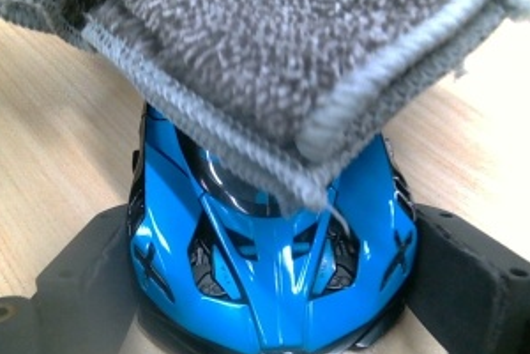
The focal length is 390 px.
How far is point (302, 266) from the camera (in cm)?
8.5
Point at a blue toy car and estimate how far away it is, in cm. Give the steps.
Position in the image: (269, 287)
Edge pixels: (129, 231), (411, 268)
Size in the image = sqrt((411 - 129)^2 + (268 - 231)^2) = 284 px
Real size: about 5.7 cm
Depth = focal length * real size / size in the image = 390 * 5.7 / 284 = 7.8 cm
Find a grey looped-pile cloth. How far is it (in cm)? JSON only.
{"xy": [280, 75], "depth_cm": 6.3}
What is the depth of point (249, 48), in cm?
6.7
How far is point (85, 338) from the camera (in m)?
0.062
